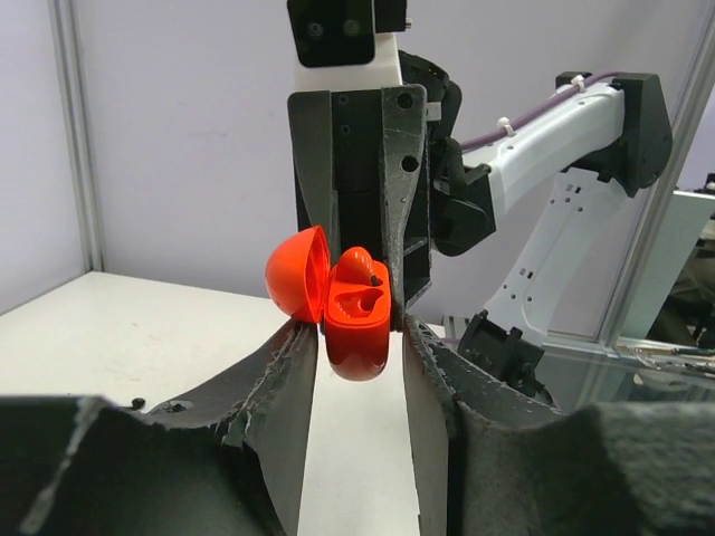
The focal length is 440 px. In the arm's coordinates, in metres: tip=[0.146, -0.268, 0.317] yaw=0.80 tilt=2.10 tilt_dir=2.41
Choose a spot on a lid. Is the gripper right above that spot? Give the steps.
Lid: at (298, 265)
Going straight down, the gripper lands at: (358, 325)
Error right in the picture: about -0.019 m
Error up in the picture: about -0.015 m, ignoring height (the point only appears above the landing spot because of the viewpoint)
Picture right, in the arm's axes = (cos(yaw), sin(yaw)) = (cos(0.80), sin(0.80)) = (0.697, 0.717)
Picture up, in the arm's axes = (-sin(yaw), cos(yaw)) = (-0.717, 0.697)
Move = error right * picture right + error up * picture up = -0.019 * (0.697, 0.717) + (-0.015) * (-0.717, 0.697) = (-0.002, -0.024) m
New position = tip + move = (0.146, -0.268) + (-0.002, -0.024) = (0.144, -0.292) m
Distance to move = sqrt((-0.002)^2 + (-0.024)^2) = 0.024 m
Lined up (within 0.02 m)? 0.024 >= 0.02, so no
